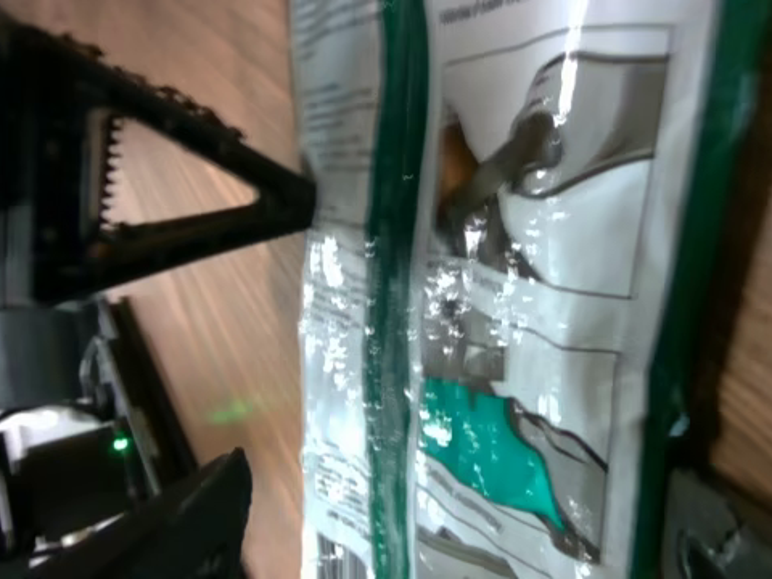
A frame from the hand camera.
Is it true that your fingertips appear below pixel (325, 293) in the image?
yes
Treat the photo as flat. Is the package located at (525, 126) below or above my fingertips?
above
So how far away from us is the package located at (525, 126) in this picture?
about 9.6 cm
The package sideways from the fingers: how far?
right by 1.3 cm
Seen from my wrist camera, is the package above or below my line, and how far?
up by 5.8 cm
